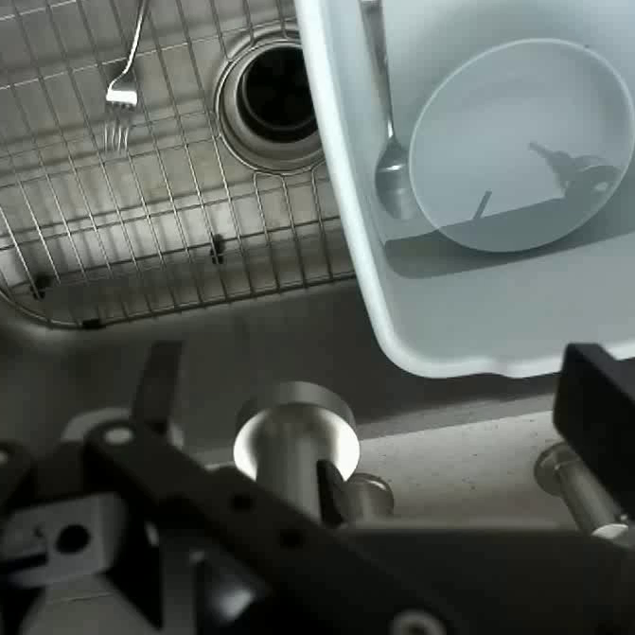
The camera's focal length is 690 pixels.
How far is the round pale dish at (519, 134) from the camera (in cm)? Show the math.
Actual size ≈ 17.5 cm
Edges: (472, 56), (570, 232)
Apparent size = √((570 − 472)² + (232 − 56)²) = 201 px
Depth = focal length × actual size ÷ apparent size = 690 × 17.5 ÷ 201 = 60.1 cm
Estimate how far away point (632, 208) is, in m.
0.591
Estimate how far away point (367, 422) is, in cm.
54.5
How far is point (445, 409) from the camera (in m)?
0.552
